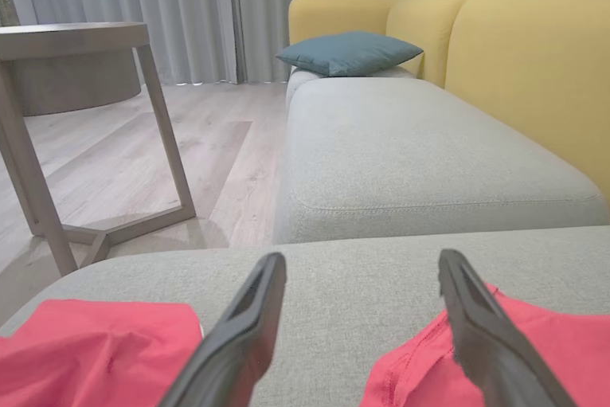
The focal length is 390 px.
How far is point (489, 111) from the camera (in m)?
1.163
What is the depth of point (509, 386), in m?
0.068
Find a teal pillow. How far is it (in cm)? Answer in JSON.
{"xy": [350, 54], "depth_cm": 157.3}
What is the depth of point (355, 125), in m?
0.864
